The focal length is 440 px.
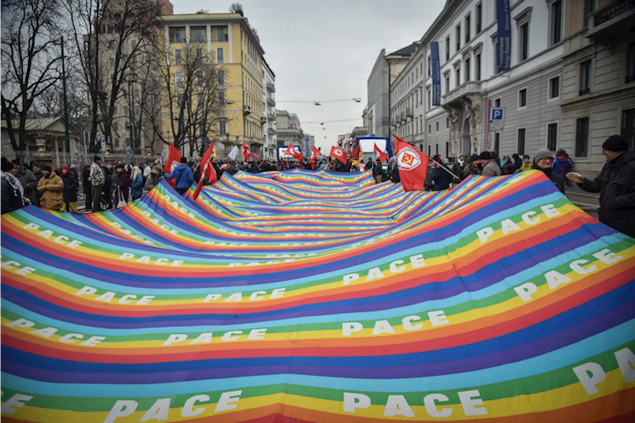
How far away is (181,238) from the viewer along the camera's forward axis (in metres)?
6.95

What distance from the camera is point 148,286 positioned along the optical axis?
447 centimetres

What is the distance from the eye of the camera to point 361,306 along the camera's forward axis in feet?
12.5

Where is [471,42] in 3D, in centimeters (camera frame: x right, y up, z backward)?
(1338, 1470, -3800)

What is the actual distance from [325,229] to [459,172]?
10019mm

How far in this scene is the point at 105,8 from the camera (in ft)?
86.7

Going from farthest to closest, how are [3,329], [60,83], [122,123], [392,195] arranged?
[122,123] > [60,83] > [392,195] > [3,329]

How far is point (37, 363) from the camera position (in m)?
3.20

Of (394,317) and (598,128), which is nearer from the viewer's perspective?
(394,317)

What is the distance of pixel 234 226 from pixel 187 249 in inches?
82.8

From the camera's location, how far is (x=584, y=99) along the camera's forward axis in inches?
853

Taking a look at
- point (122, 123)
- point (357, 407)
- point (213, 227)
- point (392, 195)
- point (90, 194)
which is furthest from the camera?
point (122, 123)

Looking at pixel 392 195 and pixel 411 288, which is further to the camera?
pixel 392 195

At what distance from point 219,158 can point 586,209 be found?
5487 cm

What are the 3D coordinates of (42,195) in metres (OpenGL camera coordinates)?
(-7.22, 0.42, -11.50)

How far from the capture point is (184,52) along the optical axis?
47.1m

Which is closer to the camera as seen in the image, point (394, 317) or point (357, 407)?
point (357, 407)

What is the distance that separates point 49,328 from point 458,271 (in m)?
3.55

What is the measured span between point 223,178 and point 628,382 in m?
10.4

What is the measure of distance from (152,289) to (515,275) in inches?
135

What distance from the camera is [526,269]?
12.1 feet

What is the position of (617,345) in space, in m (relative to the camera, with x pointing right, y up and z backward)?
(1.95, -0.87, -2.83)

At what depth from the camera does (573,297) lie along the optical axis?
3.24 meters
